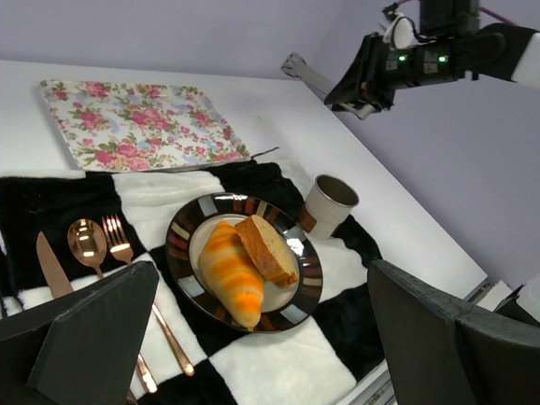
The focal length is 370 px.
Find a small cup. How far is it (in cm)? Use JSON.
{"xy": [331, 200], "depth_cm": 54.3}
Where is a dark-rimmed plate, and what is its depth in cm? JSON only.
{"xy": [287, 307], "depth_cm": 47.1}
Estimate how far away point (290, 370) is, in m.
0.425
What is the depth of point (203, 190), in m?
0.535
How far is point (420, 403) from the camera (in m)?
0.096
